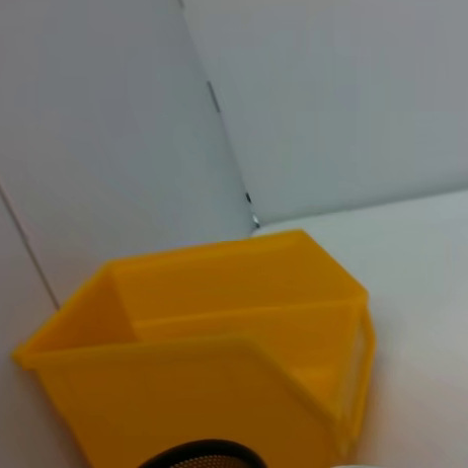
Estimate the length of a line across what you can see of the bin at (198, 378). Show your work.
Physical span ≈ 25.3 cm
Opposite edges: (16, 348), (374, 348)
Span in pixels = 374 - 16 = 358 px
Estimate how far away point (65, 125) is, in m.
0.520
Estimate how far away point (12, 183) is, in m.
0.456
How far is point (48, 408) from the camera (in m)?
0.451
